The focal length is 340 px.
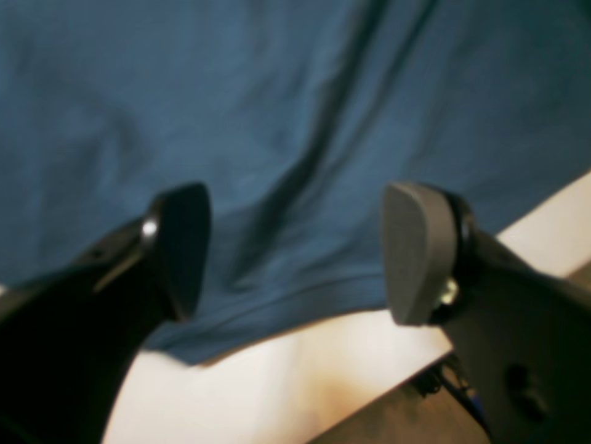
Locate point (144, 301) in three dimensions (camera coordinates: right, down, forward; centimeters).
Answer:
(-3.6, 1.9, 8.1)

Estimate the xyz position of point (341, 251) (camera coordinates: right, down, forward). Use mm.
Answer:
(27, 17, 199)

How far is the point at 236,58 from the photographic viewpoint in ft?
0.644

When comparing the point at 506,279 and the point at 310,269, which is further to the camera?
the point at 310,269

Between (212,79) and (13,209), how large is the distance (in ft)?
0.442

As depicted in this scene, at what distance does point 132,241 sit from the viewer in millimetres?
79

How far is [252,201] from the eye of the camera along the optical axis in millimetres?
187

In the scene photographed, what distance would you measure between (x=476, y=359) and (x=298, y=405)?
0.479 feet

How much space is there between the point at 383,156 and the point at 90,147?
0.169 metres

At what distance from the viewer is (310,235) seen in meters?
0.200

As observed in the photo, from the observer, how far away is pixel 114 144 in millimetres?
193

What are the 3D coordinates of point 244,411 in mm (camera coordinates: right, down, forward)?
(-30, 110, 194)

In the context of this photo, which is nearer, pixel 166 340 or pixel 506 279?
pixel 506 279

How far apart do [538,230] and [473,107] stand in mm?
85

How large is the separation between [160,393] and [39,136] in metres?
0.160

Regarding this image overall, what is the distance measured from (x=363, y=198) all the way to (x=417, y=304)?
122 millimetres

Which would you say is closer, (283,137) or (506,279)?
(506,279)

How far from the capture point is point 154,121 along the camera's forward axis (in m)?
0.197

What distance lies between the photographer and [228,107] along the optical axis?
19.8cm

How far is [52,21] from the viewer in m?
0.183

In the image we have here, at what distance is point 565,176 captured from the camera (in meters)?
0.202
